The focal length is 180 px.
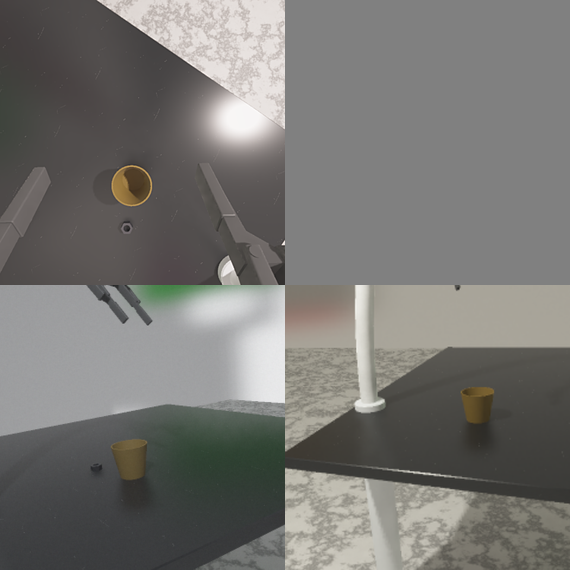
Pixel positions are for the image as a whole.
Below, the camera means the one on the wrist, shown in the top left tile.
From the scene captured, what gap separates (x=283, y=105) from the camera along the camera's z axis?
1221 millimetres

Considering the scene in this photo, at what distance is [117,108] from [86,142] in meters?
0.117

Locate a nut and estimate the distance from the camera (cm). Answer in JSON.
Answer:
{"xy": [126, 230], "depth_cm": 45.6}

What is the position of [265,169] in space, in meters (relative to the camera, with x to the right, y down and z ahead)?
(0.304, 0.067, 0.468)

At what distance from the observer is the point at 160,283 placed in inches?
18.18

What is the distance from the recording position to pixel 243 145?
1.537 ft

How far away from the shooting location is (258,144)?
46.9 cm

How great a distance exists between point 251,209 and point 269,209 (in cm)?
4.4

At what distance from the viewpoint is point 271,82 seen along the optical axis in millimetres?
1223

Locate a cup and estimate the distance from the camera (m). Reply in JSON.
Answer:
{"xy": [132, 185], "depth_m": 0.461}

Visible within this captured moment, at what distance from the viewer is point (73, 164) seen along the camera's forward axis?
0.465 meters

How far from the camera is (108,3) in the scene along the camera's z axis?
1223 mm

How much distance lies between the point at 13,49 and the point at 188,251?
0.677m

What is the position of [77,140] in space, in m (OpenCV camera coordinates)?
(-0.166, -0.004, 0.466)

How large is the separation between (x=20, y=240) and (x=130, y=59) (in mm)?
536

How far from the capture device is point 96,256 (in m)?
0.461
